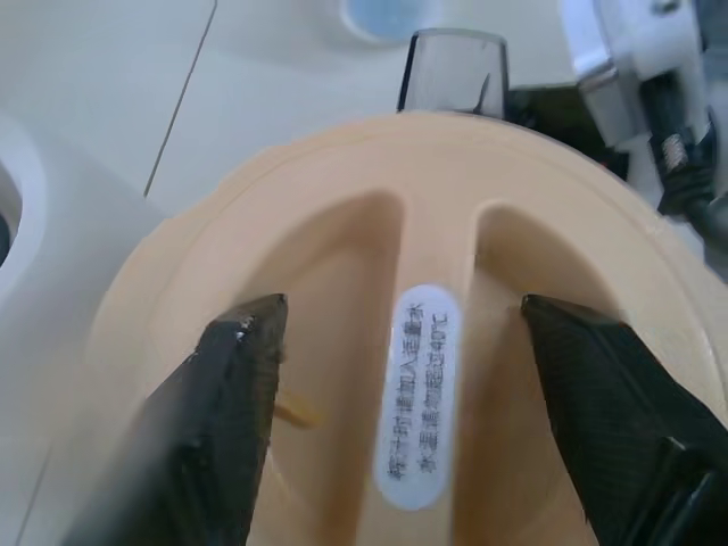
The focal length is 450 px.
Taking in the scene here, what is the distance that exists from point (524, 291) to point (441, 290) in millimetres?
32

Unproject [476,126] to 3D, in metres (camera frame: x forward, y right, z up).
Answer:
(0.108, 0.028, 0.036)

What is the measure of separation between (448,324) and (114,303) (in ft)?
0.241

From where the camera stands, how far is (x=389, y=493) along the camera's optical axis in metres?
0.073

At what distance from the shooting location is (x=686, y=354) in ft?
0.292

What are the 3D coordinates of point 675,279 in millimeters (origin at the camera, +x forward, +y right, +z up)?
(95, 68, -1)

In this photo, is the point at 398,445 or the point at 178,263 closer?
the point at 398,445

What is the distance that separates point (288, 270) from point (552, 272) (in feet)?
0.202

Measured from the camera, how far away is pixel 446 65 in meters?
0.137

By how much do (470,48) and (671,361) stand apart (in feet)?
0.346

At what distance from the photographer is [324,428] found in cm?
9.9

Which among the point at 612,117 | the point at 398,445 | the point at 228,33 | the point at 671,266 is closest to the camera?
the point at 398,445

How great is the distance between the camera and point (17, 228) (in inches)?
5.45

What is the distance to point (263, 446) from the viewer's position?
0.082 m

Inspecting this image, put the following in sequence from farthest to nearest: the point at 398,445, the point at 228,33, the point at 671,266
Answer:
1. the point at 228,33
2. the point at 671,266
3. the point at 398,445

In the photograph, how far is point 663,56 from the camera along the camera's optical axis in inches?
4.11

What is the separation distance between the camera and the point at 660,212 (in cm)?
11.2

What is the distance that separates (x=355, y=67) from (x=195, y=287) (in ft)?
0.963

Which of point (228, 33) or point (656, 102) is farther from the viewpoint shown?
point (228, 33)

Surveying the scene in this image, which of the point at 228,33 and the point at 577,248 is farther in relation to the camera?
the point at 228,33

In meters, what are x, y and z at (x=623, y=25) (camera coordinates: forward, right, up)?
(0.107, 0.064, 0.061)

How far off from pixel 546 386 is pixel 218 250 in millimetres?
76

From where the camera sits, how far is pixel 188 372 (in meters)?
0.067
